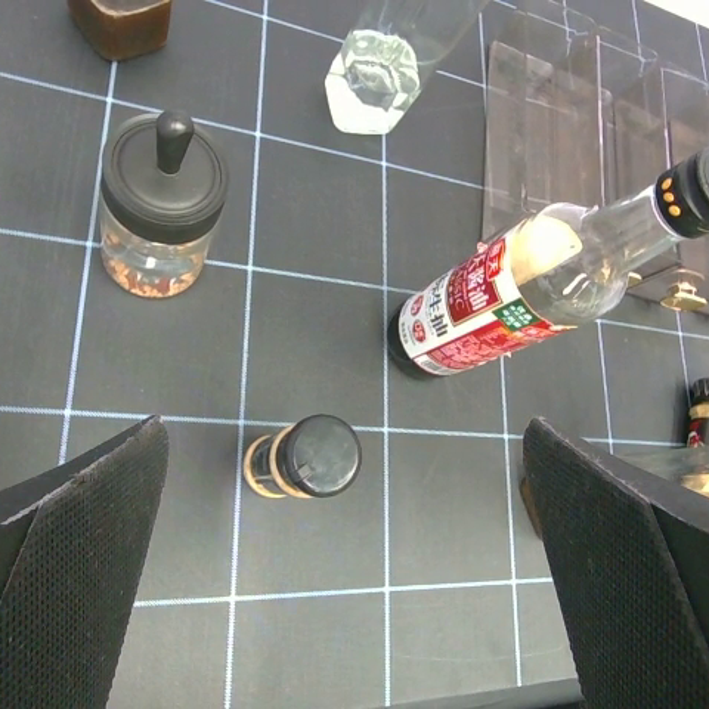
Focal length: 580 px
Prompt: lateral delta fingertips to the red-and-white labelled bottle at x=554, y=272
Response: 0.101 m right

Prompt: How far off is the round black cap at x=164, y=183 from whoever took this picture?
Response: 0.280 m

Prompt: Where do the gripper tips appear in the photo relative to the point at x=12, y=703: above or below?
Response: above

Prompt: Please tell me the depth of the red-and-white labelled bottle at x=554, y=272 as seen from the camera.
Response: 0.282 m

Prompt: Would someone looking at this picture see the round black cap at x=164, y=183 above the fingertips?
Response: yes

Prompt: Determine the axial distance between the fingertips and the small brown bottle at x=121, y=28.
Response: 0.324 m

